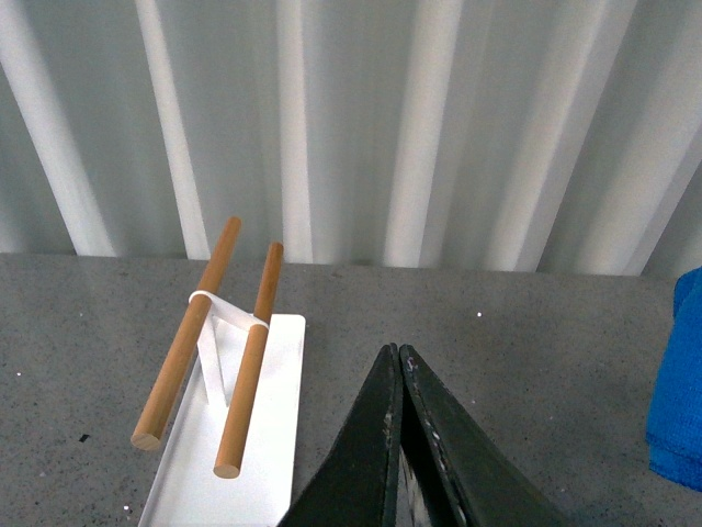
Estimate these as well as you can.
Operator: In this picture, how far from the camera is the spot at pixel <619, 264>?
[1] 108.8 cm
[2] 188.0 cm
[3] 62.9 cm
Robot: 3
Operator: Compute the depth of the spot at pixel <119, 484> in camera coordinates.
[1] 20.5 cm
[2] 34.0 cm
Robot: 2
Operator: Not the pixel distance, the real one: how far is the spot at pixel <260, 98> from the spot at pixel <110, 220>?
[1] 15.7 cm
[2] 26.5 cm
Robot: 2
